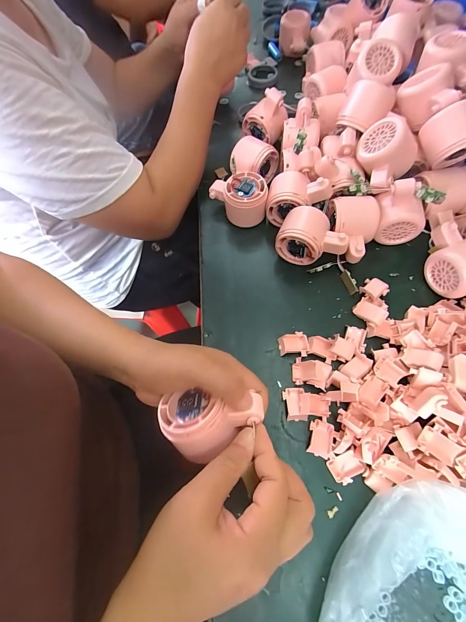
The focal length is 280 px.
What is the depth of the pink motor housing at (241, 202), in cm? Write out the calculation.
Edge pixels: (208, 195), (268, 195)
Actual size ~ 8.3 cm
Size in pixels = 268 - 208 = 60 px
Distance from the camera = focal length * actual size / size in pixels = 280 * 8.3 / 60 = 38.7 cm
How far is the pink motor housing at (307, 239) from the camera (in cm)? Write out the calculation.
Edge pixels: (275, 238), (348, 238)
Actual size ~ 9.3 cm
Size in pixels = 348 - 275 = 73 px
Distance from the camera = focal length * actual size / size in pixels = 280 * 9.3 / 73 = 35.7 cm
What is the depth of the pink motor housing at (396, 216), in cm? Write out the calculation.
Edge pixels: (399, 179), (399, 244)
Actual size ~ 7.8 cm
Size in pixels = 244 - 179 = 65 px
Distance from the camera = focal length * actual size / size in pixels = 280 * 7.8 / 65 = 33.6 cm
